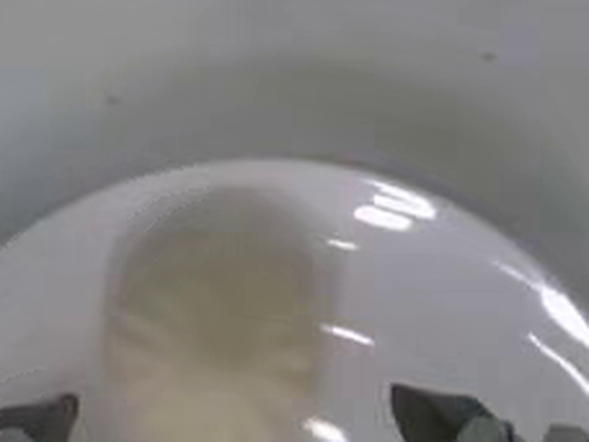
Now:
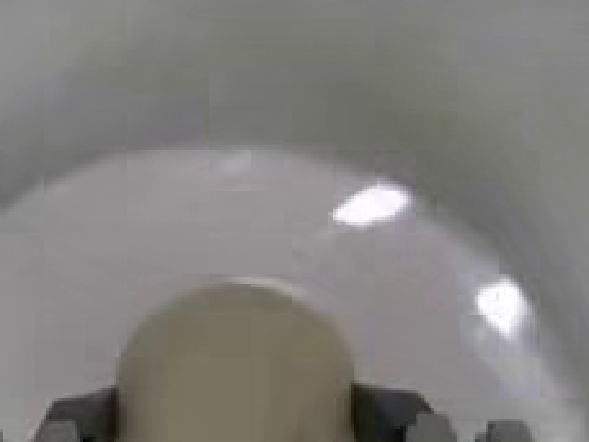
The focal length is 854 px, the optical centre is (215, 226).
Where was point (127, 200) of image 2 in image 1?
[134, 223]
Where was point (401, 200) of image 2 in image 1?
[429, 206]
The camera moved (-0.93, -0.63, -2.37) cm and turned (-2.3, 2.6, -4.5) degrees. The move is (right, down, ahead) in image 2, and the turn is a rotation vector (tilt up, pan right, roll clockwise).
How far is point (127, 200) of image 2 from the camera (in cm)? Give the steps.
In image 1: (134, 223)
Lens distortion: small
Corrected for the turn = (134, 223) rotated by (2.3, -2.6, 4.5) degrees = (96, 181)
Parallax in x = 96 - 127 = -31 px
Pixels from centre = 96 - 215 = -119 px
Depth = (focal length × move right - pixels from centre × move ahead) / parallax = (854 × (-0.93) - (-119) × (-2.37)) / (-31) = (-794.22 - 282.03) / (-31) = -1076.25 / (-31) = 34.7 cm
